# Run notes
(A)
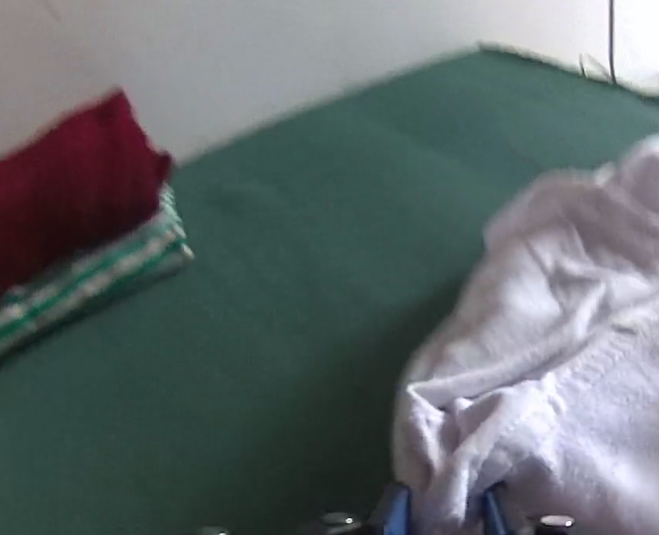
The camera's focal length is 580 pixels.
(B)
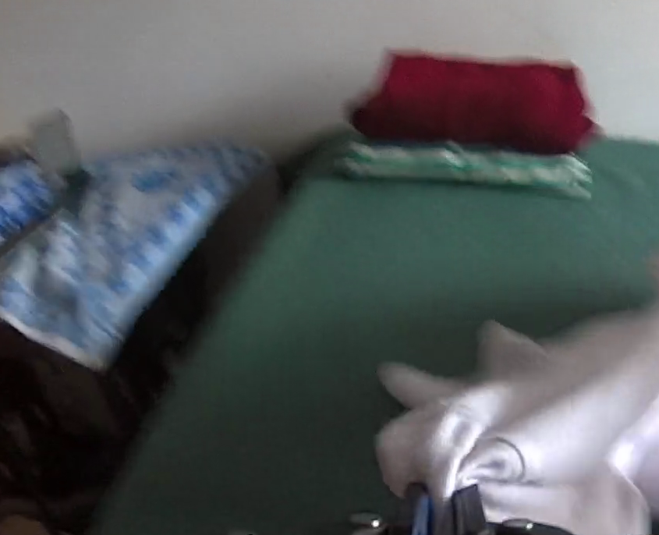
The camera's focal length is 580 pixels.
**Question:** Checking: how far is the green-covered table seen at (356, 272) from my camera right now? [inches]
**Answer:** 19.6

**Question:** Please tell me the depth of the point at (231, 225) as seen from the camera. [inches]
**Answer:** 40.1

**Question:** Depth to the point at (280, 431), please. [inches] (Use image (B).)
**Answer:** 14.0

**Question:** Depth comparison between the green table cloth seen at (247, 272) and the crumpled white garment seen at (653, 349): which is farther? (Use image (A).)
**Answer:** green table cloth

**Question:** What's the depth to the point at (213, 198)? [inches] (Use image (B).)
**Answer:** 29.5

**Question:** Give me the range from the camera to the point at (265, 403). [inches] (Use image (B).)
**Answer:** 14.9

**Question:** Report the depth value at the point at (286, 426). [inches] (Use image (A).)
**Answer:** 11.5

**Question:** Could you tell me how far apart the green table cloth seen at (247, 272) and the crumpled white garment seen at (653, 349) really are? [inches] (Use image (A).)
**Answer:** 11.9

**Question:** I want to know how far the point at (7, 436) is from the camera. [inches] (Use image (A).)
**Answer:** 13.1

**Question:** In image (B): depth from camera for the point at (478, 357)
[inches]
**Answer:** 15.3

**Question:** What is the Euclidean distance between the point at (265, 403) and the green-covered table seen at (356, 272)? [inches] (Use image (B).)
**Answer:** 6.3

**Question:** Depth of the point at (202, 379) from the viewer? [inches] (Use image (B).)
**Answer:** 16.1

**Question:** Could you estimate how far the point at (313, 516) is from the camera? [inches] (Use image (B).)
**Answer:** 11.8

